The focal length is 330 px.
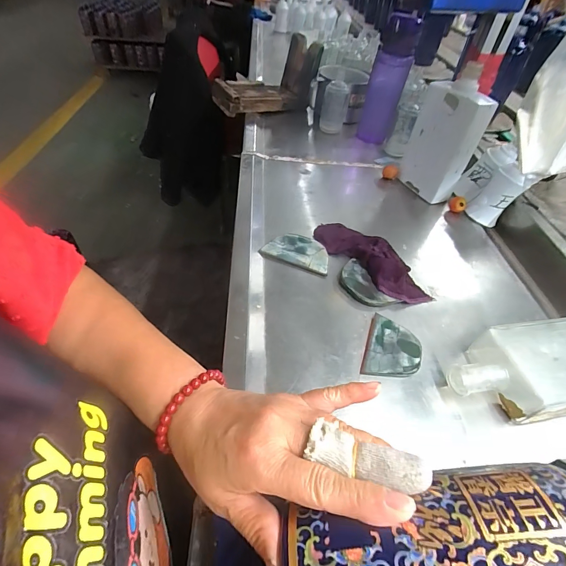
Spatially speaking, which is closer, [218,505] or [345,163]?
[218,505]

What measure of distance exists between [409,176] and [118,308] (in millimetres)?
573

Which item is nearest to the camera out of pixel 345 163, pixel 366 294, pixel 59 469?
pixel 59 469

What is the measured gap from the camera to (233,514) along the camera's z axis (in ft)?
0.626

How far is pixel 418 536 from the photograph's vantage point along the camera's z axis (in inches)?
6.28

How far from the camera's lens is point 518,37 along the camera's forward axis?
2.466 feet

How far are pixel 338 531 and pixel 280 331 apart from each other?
0.229 m

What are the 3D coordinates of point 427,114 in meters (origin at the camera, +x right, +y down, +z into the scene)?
(0.248, -0.289, 0.575)

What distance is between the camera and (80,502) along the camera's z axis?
0.166 metres

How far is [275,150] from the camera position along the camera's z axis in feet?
2.514

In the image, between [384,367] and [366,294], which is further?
[366,294]

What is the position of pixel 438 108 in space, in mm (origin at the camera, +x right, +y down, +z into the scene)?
(258, -290, 554)

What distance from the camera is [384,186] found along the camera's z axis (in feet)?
2.159

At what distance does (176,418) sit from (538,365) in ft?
1.128

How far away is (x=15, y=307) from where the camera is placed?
0.744 ft

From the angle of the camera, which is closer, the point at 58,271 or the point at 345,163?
the point at 58,271

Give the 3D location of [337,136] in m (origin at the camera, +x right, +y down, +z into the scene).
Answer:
(0.131, -0.352, 0.804)

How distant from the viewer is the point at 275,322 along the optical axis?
39.3cm

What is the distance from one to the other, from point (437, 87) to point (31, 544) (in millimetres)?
696

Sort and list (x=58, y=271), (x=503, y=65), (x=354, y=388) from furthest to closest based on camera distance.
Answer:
(x=503, y=65) → (x=58, y=271) → (x=354, y=388)

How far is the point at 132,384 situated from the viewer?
248 millimetres

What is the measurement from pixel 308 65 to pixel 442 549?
36.89 inches

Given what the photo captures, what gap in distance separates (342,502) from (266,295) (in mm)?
273
